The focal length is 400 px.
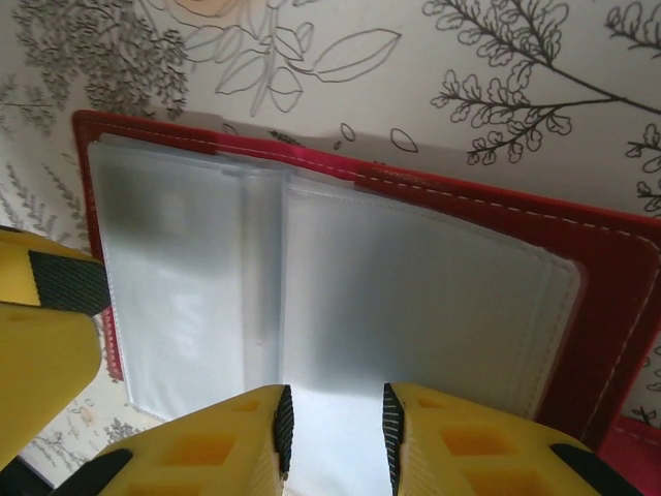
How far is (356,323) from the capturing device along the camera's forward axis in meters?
0.09

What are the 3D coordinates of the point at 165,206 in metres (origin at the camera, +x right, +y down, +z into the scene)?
(-0.047, -0.012, 0.112)

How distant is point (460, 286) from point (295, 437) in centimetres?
7.1

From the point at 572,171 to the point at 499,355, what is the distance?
0.04 m

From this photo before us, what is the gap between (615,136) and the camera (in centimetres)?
6.7

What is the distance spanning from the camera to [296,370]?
108mm

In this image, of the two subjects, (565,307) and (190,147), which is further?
(190,147)

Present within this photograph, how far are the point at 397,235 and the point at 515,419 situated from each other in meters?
0.04

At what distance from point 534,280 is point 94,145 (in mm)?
123

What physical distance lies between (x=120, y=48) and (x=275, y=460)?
0.389 ft

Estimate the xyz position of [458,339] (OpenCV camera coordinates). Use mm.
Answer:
(26, 19, 83)

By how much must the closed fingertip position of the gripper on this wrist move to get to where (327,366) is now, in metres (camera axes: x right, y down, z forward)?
(-0.003, -0.006, 0.008)

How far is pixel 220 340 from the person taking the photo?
4.62 inches

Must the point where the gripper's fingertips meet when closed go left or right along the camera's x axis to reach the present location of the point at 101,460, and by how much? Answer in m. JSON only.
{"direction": "left", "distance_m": 0.036}

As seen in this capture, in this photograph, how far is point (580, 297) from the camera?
0.243 feet

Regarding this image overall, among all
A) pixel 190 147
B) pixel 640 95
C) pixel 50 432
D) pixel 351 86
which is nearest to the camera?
pixel 640 95

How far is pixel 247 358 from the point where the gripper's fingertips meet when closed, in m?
0.03

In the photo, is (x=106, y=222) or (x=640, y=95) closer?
(x=640, y=95)

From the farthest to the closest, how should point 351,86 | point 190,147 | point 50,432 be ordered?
point 50,432 → point 190,147 → point 351,86

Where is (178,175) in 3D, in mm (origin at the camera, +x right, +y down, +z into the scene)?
(-41, -19, 106)

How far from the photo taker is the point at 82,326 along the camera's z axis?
90mm

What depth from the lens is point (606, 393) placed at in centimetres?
7.8

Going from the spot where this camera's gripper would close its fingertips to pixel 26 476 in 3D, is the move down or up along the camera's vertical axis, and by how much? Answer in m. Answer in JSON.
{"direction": "down", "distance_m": 0.132}

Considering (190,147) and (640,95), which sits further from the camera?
(190,147)

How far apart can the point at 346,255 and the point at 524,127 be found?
43mm

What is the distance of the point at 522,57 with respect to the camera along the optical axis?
0.230ft

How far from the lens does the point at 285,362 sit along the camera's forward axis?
10.9 centimetres
